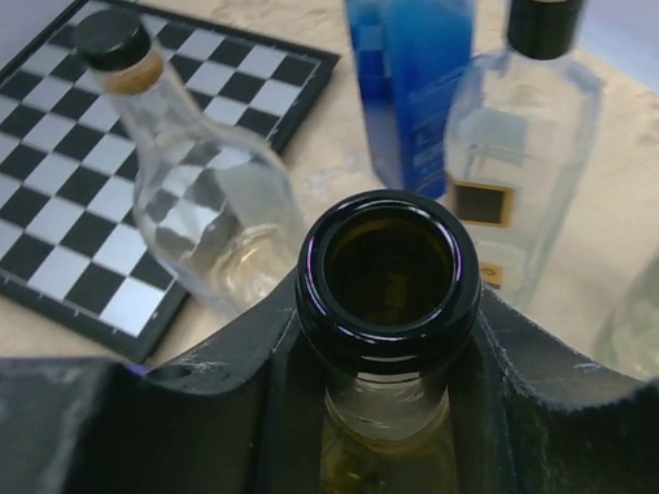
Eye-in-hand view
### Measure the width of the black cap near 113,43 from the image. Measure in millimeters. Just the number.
26

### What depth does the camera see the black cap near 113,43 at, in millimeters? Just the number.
213

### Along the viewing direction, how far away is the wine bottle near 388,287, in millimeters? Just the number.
113

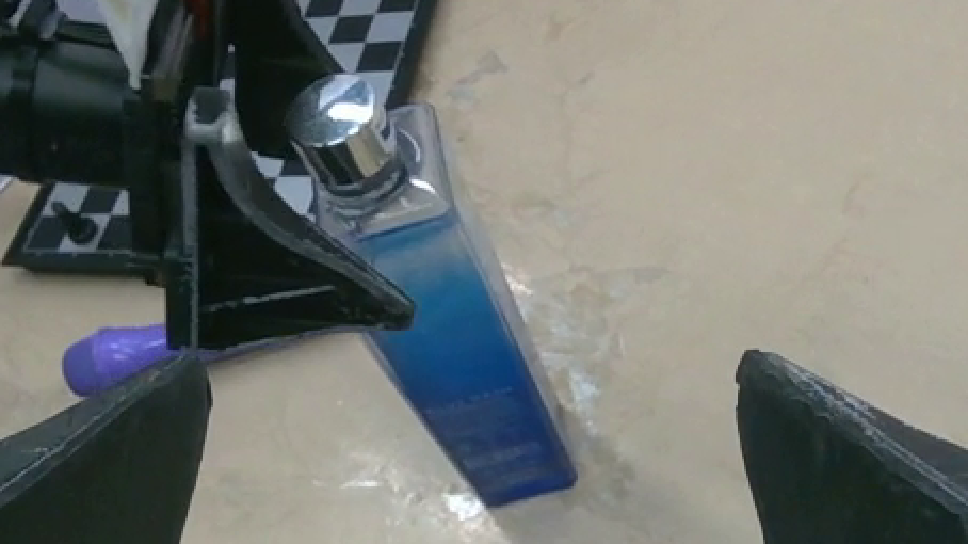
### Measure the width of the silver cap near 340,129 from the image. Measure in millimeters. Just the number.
33

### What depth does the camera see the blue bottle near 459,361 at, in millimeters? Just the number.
413

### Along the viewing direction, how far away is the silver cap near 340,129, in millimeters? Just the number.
322

